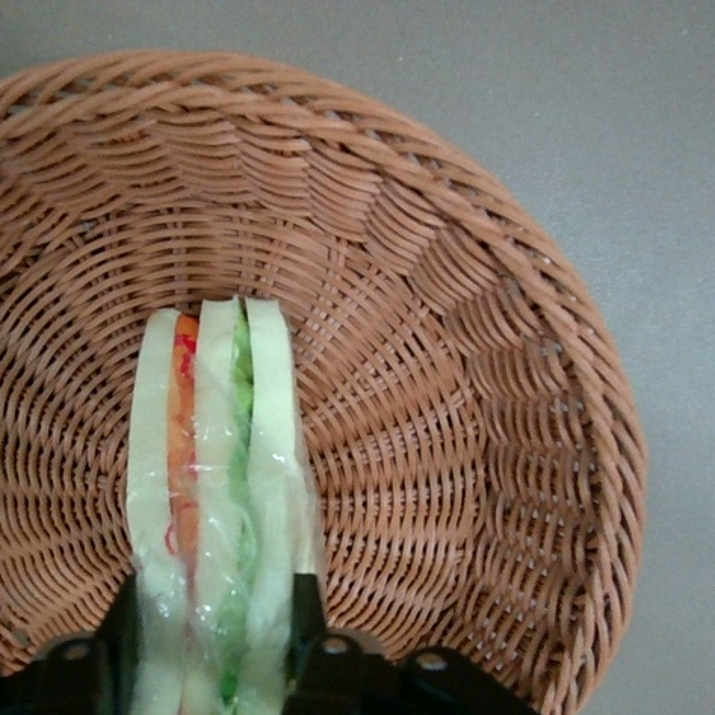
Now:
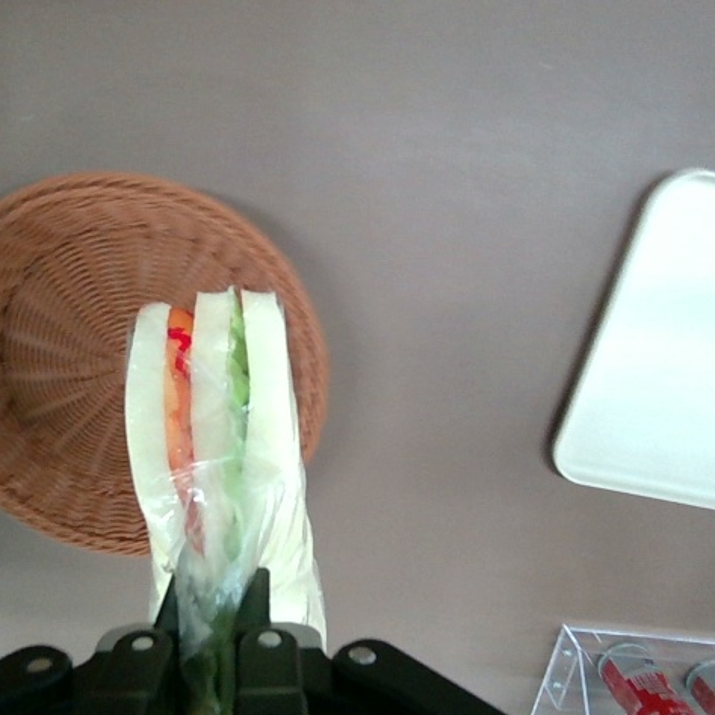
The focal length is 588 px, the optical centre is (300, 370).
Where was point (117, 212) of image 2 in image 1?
[333, 197]
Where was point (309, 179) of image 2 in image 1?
[687, 298]
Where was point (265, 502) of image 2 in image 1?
moved
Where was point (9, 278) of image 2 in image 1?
[45, 226]
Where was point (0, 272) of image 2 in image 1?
[33, 207]
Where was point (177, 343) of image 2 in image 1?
moved
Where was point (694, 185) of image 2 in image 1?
out of view
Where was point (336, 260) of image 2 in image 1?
[651, 459]
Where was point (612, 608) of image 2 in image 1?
out of view
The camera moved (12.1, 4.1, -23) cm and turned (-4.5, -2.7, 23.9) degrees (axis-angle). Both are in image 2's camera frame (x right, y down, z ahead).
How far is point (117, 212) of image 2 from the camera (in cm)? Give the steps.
Match in image 1: (333, 197)
Lens distortion: small
With the camera's turn undone = (333, 197) rotated by (4.5, 2.7, -23.9) degrees = (277, 142)
Shift in x = 277 - 117 = 160 px
Pixels from centre = 277 - 300 = -23 px
Depth = (focal length * move right - pixels from centre * move ahead) / shift = (588 * 12.1 - (-23) * (-23)) / 160 = (7114.8 - 529) / 160 = 6585.8 / 160 = 41.2 cm
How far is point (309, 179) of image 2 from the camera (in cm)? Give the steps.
Match in image 1: (687, 298)
Lens distortion: small
With the camera's turn undone = (687, 298) rotated by (4.5, 2.7, -23.9) degrees = (661, 83)
Shift in x = 661 - 309 = 352 px
Pixels from centre = 661 - 300 = 361 px
Depth = (focal length * move right - pixels from centre * move ahead) / shift = (588 * 12.1 - 361 * (-23)) / 352 = (7114.8 - (-8303)) / 352 = 15417.8 / 352 = 43.8 cm
